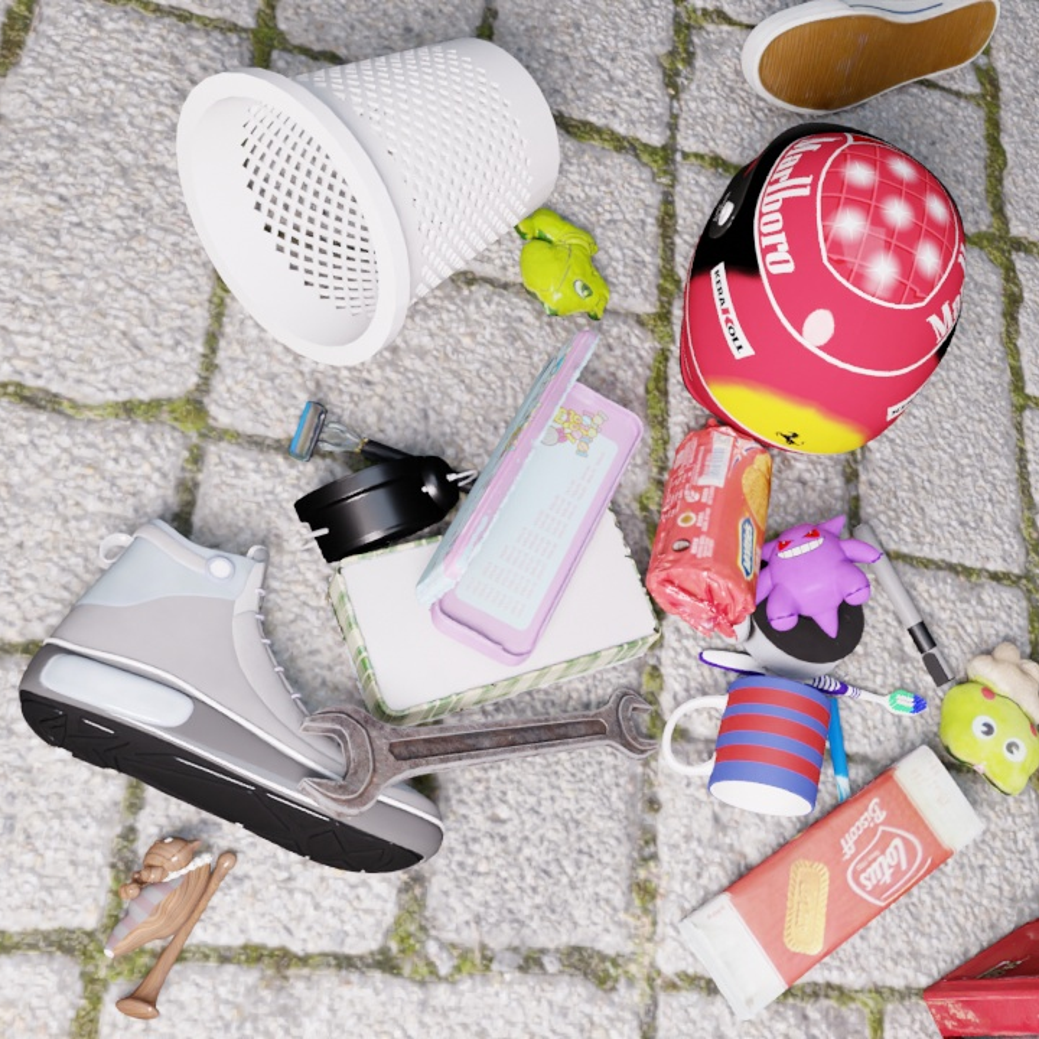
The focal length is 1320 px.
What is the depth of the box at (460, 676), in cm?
89.4
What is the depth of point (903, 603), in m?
1.034
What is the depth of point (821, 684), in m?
0.980
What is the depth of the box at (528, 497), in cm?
86.4
